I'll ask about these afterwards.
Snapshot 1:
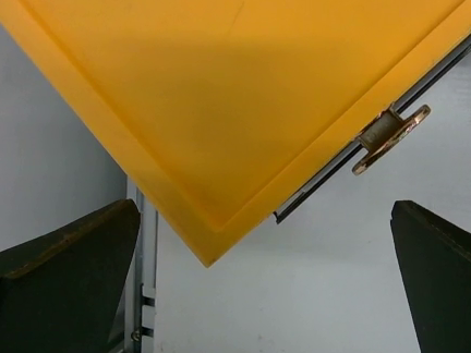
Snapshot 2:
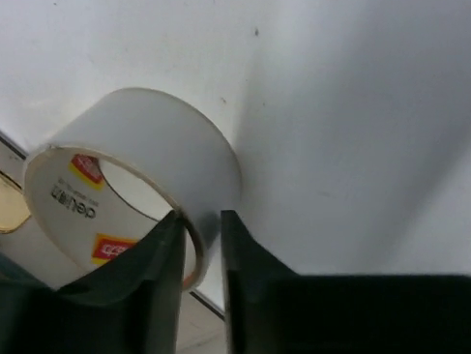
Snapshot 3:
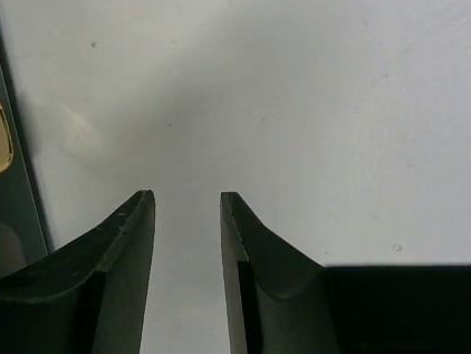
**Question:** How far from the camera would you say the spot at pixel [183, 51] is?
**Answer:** 212mm

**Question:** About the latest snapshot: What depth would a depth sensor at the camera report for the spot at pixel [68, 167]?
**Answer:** 255mm

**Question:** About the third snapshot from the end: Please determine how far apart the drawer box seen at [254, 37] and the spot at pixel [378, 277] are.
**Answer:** 212mm

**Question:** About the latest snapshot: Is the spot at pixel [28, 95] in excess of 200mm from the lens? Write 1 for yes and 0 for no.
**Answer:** 1

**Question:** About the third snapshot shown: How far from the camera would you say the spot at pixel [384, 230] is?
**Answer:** 229mm

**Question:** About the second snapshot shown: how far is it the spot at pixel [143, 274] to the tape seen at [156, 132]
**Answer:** 64mm

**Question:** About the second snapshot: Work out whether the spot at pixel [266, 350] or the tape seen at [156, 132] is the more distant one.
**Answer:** the tape seen at [156, 132]

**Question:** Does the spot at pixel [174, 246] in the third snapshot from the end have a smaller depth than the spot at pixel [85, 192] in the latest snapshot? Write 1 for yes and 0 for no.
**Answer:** 0

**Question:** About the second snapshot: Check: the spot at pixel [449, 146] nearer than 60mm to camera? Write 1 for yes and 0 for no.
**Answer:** 0

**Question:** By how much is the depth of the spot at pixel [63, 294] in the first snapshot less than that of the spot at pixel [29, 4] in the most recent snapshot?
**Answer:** 112mm

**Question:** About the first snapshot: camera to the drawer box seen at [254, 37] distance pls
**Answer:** 147mm

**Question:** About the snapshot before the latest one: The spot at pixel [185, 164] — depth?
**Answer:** 132mm

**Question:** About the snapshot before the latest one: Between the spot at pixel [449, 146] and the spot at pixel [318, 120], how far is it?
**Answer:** 46mm

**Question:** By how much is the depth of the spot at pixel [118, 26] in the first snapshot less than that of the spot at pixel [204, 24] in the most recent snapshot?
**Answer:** 38mm

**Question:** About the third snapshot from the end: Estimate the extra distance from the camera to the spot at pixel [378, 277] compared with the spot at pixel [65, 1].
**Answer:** 121mm

